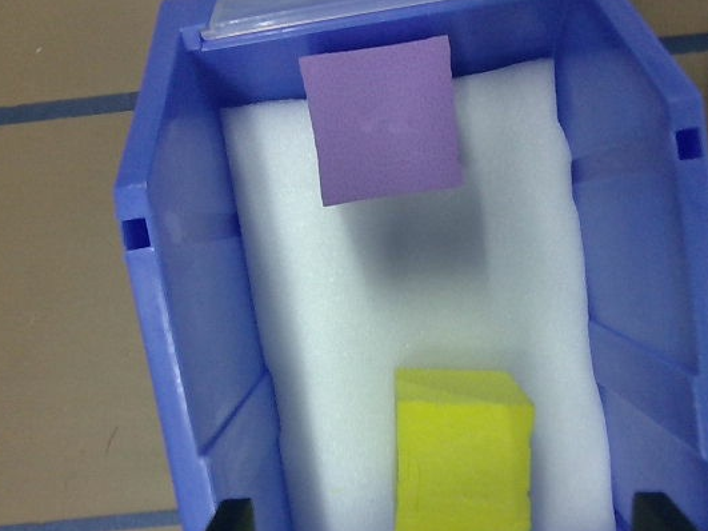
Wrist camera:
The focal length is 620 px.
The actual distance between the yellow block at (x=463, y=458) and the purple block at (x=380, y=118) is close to 0.147m.
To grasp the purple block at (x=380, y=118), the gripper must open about 0.058m.
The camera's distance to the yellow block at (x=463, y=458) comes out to 0.265m.
